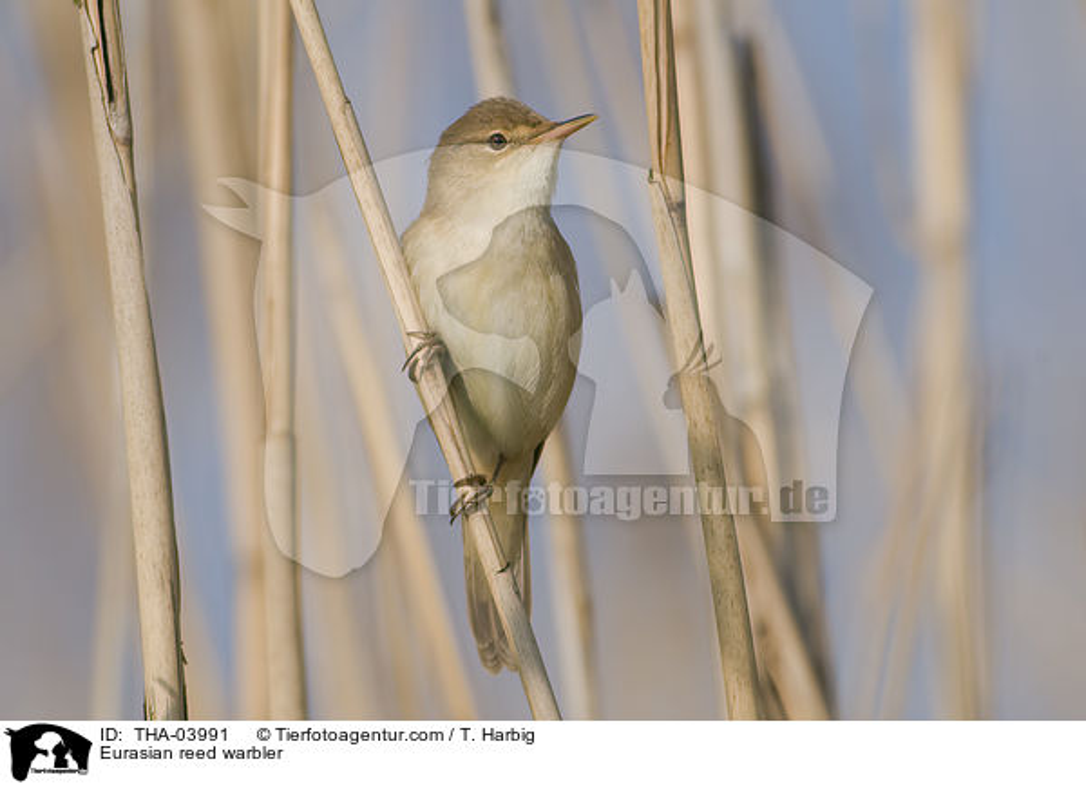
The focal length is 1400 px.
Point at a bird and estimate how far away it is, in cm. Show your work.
Position in the image: (500, 316)
Opposite edges: (495, 98), (511, 669)
Size in the image = sqrt((511 - 495)^2 + (669 - 98)^2) = 571 px
Physical size: about 12.0 cm
Depth = focal length * physical size / size in the image = 1400 * 12.0 / 571 = 29.4 cm
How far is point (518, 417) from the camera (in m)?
0.295
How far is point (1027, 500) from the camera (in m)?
0.303
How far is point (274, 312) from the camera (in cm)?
29.7
